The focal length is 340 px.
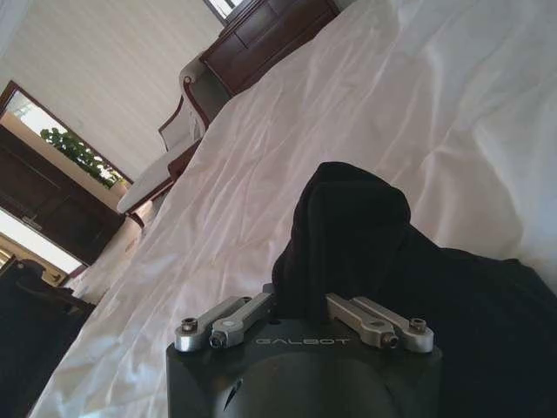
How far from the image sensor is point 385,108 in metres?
0.55

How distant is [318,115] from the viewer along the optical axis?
0.72 metres

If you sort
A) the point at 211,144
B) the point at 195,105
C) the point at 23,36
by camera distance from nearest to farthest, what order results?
1. the point at 211,144
2. the point at 195,105
3. the point at 23,36

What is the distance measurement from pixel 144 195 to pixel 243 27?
6.544 feet

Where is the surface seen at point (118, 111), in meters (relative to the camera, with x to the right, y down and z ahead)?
(-1.823, -1.182, 3.956)

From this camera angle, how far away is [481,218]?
0.30m

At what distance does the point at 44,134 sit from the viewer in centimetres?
469.2

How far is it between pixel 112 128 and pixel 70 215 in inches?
56.17

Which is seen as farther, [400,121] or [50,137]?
[50,137]

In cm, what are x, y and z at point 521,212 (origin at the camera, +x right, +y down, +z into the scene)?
(20.4, 0.1, 27.9)

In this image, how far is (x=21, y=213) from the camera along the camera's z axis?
414.2 centimetres

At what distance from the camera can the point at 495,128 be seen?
359 mm

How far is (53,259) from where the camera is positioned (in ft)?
14.79

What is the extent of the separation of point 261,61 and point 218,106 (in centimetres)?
61.2

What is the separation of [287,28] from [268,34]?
165 millimetres

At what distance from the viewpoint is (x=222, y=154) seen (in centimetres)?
110.5

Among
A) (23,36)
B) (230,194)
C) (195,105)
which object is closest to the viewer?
(230,194)

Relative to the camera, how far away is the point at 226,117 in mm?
1470

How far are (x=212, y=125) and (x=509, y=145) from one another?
1.30m

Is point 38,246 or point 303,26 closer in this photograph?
point 303,26

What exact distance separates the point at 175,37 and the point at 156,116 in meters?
0.93

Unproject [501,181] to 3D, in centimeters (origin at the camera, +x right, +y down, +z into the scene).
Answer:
(21.1, -2.8, 31.5)

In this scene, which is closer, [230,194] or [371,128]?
[371,128]
